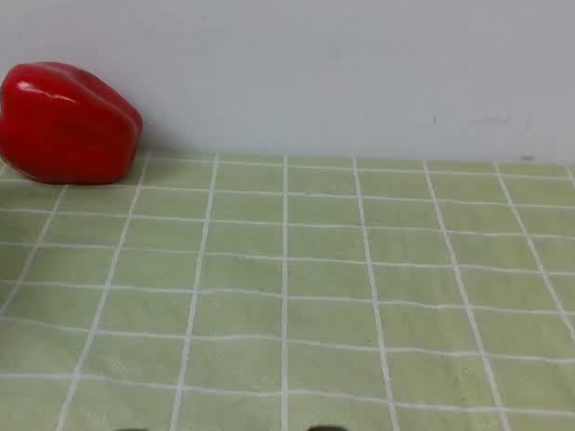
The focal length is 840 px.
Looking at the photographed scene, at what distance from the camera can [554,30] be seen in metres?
0.514

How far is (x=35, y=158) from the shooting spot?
48.1 centimetres

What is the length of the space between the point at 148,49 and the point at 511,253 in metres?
0.243

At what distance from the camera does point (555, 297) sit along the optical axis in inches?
16.64

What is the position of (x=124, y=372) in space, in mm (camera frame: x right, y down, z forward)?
(-69, 66, 348)

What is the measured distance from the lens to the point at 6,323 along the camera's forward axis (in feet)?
1.221

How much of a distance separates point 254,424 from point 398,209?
0.205 m

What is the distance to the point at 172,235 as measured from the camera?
0.453 meters

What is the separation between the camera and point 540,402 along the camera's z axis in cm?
35.2

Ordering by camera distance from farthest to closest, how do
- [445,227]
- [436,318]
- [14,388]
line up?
[445,227], [436,318], [14,388]

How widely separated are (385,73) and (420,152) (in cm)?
6.0

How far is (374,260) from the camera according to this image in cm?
44.3

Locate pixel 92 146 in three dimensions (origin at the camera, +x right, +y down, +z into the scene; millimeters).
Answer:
(-113, -40, 483)

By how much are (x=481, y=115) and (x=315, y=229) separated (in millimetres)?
144

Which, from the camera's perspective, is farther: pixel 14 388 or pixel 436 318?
pixel 436 318

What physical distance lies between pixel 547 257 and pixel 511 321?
0.221 ft

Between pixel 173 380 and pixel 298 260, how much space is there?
0.379ft

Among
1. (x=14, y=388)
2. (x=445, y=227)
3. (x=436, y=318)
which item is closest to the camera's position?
(x=14, y=388)

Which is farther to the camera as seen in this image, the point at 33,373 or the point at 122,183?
the point at 122,183

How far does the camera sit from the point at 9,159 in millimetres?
486

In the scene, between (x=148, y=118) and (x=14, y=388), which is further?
(x=148, y=118)

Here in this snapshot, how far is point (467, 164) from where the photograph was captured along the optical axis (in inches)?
21.79

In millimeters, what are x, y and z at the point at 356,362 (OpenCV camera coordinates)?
(30, 64, 366)
